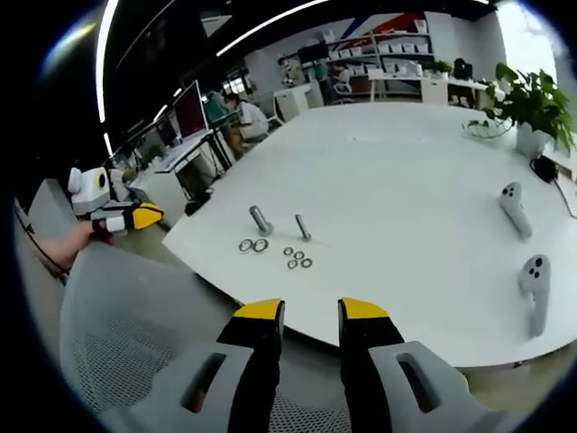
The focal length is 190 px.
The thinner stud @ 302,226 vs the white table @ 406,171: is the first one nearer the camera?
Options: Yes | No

Yes

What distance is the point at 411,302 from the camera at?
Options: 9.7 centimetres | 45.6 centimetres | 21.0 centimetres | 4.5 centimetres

21.0 centimetres

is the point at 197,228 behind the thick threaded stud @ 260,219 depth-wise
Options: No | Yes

Yes

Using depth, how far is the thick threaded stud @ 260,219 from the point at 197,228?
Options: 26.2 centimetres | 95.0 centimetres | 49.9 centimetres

26.2 centimetres

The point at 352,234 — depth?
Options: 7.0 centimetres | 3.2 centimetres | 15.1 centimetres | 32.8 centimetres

32.8 centimetres

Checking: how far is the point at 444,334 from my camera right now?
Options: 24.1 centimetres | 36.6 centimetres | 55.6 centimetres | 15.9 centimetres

15.9 centimetres

